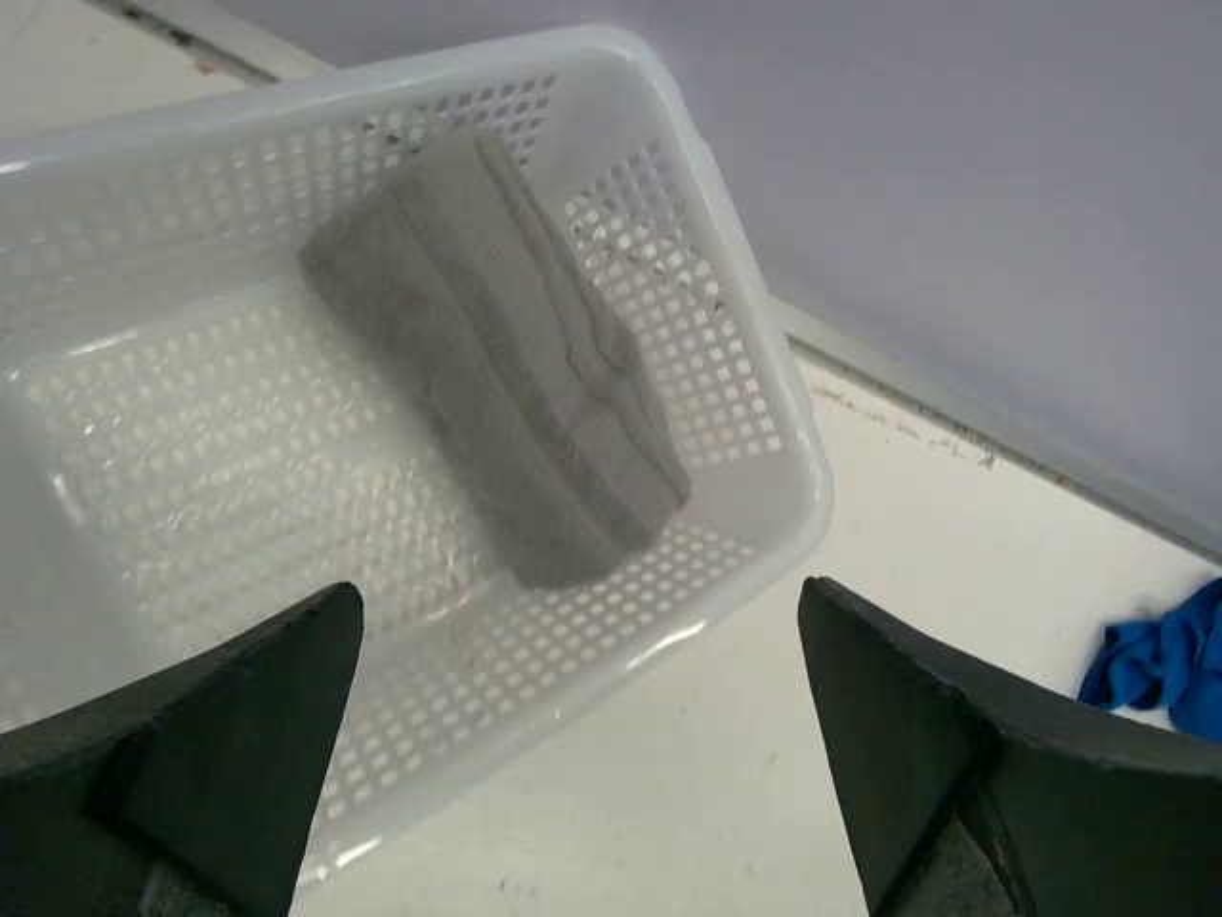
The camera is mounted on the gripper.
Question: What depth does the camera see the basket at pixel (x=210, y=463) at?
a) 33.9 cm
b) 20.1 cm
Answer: a

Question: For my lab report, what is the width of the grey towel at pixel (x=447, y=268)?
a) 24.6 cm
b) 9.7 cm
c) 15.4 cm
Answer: b

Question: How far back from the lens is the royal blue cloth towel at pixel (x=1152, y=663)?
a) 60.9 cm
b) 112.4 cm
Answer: a

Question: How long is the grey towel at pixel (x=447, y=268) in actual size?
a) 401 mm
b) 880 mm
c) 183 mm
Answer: c

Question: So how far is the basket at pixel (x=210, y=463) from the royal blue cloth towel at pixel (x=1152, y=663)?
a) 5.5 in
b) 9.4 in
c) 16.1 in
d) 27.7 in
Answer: d

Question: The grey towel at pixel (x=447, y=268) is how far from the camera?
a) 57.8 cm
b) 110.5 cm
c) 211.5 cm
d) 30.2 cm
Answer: d

